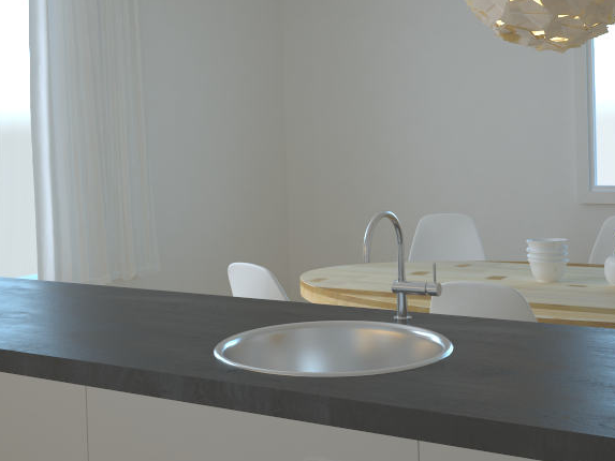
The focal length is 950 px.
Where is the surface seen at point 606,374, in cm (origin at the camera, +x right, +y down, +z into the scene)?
(44, 21, 141)

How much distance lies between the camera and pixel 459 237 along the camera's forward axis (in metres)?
4.65

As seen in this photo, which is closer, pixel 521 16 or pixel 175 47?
pixel 521 16

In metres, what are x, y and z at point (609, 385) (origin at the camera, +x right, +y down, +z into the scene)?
(0.42, 0.21, 1.35)

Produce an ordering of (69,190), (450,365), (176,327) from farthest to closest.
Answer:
1. (69,190)
2. (176,327)
3. (450,365)

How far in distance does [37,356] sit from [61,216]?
2.84m

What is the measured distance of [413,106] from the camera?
5.58m

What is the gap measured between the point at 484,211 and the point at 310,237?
119 cm

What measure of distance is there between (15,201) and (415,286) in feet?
9.78

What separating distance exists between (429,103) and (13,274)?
2544 mm

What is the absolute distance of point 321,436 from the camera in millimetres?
1346

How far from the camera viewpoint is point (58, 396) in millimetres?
1621

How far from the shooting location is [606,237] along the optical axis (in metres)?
4.38

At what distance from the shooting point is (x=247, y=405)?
1410 mm

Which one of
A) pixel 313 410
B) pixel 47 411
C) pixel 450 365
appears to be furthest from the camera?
pixel 47 411

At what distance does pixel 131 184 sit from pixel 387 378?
140 inches

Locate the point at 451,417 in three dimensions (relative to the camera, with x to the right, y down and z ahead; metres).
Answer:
(0.18, 0.24, 1.24)

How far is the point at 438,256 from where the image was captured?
15.3 feet

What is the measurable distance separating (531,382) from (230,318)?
71cm

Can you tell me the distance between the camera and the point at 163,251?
16.8ft

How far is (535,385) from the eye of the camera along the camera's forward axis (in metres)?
1.36

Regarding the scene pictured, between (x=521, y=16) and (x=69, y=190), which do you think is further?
(x=69, y=190)

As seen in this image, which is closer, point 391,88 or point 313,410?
point 313,410
